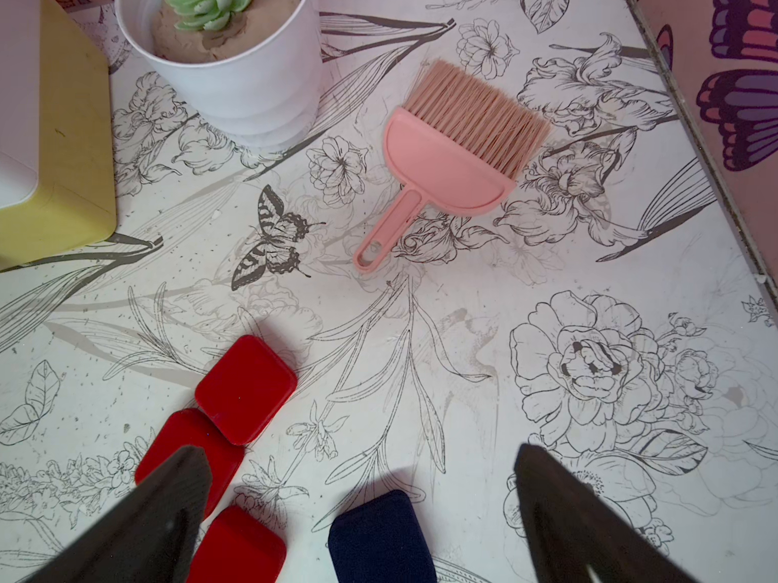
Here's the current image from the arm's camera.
With x growing to the right, is centre_x minus the red boxes located at (x=245, y=388)'s x greater than zero?
yes
Gripper shoves the pink hand brush located at (x=451, y=158) sideways, camera view: which way does it go, left or right?
right
When packing items in order from the camera's right side to its left side, would the gripper be packed before the pink hand brush located at (x=451, y=158)?
no
